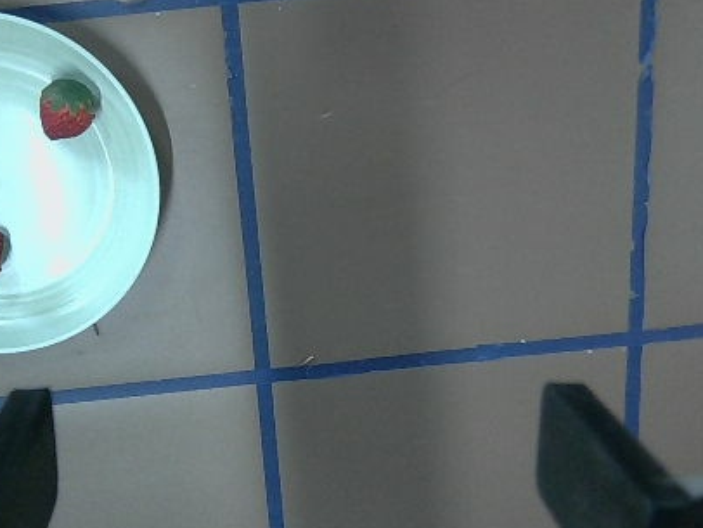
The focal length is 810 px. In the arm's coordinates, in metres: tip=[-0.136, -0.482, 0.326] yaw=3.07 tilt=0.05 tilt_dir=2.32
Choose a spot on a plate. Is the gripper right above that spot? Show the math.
Plate: at (75, 199)
Where the gripper would land: (247, 137)
Offset right in the image ≈ -0.102 m
Offset up in the image ≈ -0.034 m
Image right, in the arm's axes = (cos(yaw), sin(yaw)) = (cos(3.07), sin(3.07)) = (-0.997, 0.072)
Image up, in the arm's axes = (-sin(yaw), cos(yaw)) = (-0.072, -0.997)
Move = offset right × image right + offset up × image up = -0.102 × (-0.997, 0.072) + (-0.034) × (-0.072, -0.997) = (0.104, 0.027) m
Goal = tip + move = (-0.136, -0.482) + (0.104, 0.027) = (-0.032, -0.455) m
Length of the move = √(0.104² + 0.027²) = 0.107 m
Lined up (within 0.02 m)? 0.107 ≥ 0.02, so no
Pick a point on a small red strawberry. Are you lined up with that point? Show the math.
Small red strawberry: at (68, 103)
Where the gripper would land: (247, 137)
Offset right in the image ≈ -0.097 m
Offset up in the image ≈ 0.025 m
Image right, in the arm's axes = (cos(yaw), sin(yaw)) = (cos(3.07), sin(3.07)) = (-0.997, 0.072)
Image up, in the arm's axes = (-sin(yaw), cos(yaw)) = (-0.072, -0.997)
Move = offset right × image right + offset up × image up = -0.097 × (-0.997, 0.072) + 0.025 × (-0.072, -0.997) = (0.095, -0.032) m
Goal = tip + move = (-0.136, -0.482) + (0.095, -0.032) = (-0.041, -0.514) m
Length of the move = √(0.095² + (-0.032)²) = 0.100 m
Lined up (within 0.02 m)? 0.100 ≥ 0.02, so no
